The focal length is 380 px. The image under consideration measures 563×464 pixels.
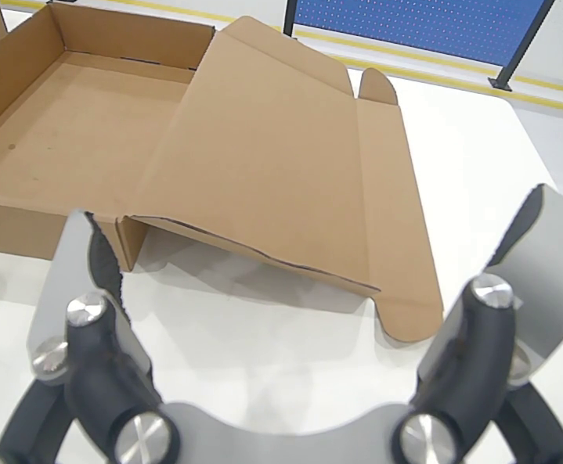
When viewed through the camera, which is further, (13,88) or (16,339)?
(13,88)

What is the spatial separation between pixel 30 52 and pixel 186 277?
350 mm

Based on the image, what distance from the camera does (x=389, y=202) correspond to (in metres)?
0.391

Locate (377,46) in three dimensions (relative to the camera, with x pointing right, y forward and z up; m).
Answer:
(0.635, 2.336, 1.220)

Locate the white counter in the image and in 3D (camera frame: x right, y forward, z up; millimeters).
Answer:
[484,171], at (253, 451, 74)

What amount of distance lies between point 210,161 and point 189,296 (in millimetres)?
111

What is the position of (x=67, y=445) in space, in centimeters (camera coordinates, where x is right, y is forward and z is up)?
(-12.8, 23.5, -12.9)

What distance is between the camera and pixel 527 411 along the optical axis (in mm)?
78

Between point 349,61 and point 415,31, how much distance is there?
47.2cm

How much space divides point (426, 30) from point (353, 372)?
8.147 ft

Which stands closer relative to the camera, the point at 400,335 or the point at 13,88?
the point at 400,335

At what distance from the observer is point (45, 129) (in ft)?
1.287

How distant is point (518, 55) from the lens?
2.199 m

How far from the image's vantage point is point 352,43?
2.332m

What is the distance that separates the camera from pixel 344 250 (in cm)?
31.7

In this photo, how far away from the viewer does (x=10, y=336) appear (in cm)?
27.0

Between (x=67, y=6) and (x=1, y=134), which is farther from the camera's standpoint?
(x=67, y=6)

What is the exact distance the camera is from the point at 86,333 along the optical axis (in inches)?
3.18
